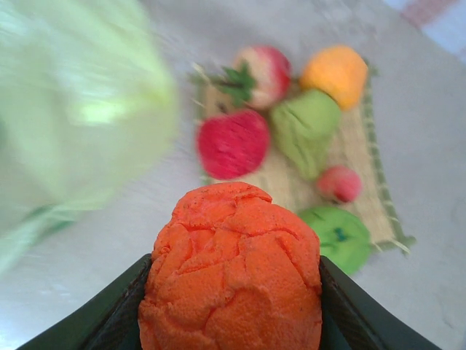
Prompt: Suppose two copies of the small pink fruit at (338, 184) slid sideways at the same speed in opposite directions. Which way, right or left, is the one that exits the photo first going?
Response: Right

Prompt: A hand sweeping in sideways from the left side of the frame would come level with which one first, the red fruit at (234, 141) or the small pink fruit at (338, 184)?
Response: The red fruit

